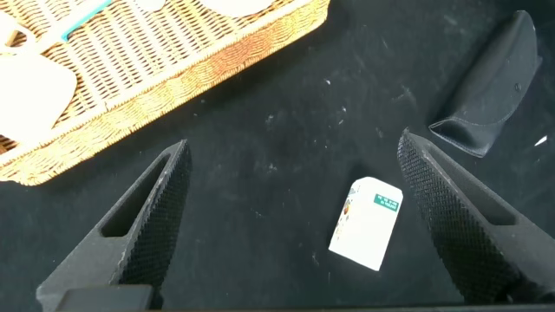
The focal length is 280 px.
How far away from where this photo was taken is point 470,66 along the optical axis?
0.34 m

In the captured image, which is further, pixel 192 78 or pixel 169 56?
pixel 169 56

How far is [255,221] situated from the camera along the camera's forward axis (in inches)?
11.52

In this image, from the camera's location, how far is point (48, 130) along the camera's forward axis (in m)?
0.29

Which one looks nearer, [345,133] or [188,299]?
[188,299]

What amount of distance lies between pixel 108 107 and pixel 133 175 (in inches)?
3.28

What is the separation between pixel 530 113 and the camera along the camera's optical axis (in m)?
0.34

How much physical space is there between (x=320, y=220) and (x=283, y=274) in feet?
0.22

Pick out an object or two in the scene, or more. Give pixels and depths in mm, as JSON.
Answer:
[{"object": "white carton", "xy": [368, 220], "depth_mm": 260}]

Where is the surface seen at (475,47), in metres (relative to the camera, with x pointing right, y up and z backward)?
(0.257, 0.136, -0.350)

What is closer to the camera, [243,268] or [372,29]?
[243,268]

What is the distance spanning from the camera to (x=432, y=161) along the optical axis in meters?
0.10

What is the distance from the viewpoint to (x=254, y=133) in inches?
12.25

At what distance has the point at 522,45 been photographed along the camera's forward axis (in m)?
0.32

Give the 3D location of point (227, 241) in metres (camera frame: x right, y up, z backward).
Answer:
(-0.045, -0.089, -0.287)

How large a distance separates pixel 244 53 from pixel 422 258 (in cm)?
28.7

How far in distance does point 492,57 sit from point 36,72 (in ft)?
1.65

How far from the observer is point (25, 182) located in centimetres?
27.7
